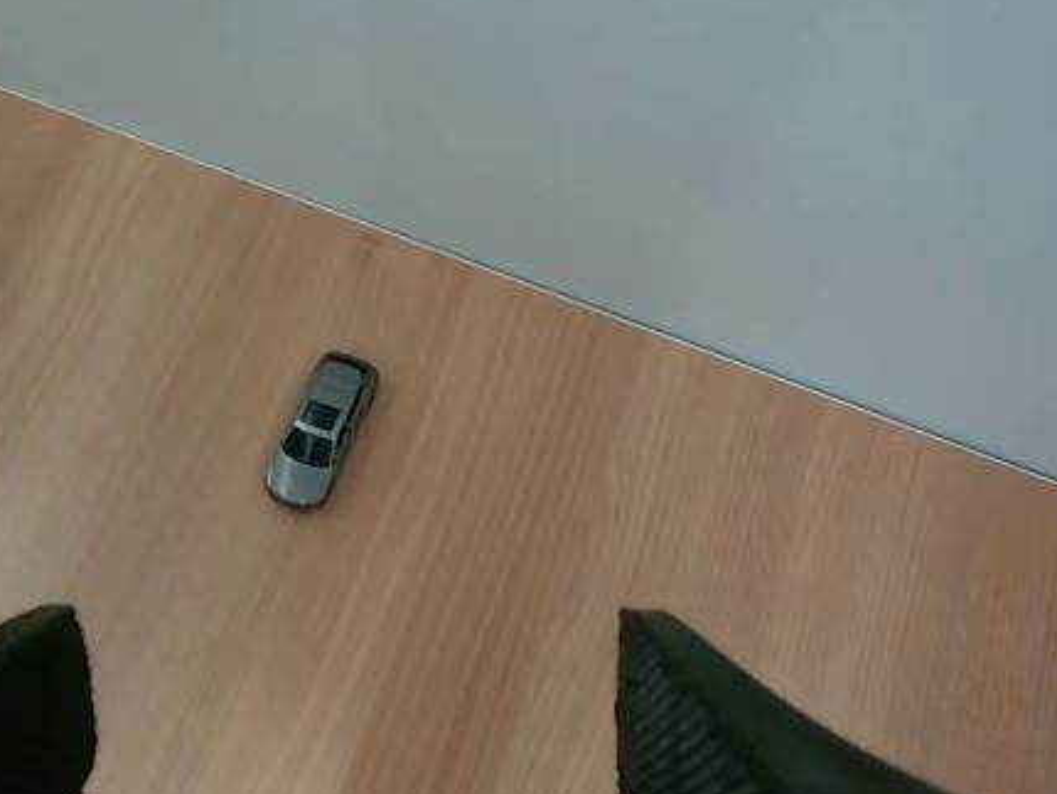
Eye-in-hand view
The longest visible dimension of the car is 2.5 inches.
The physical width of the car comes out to 1.0 inches.
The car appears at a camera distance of 15.0 inches.
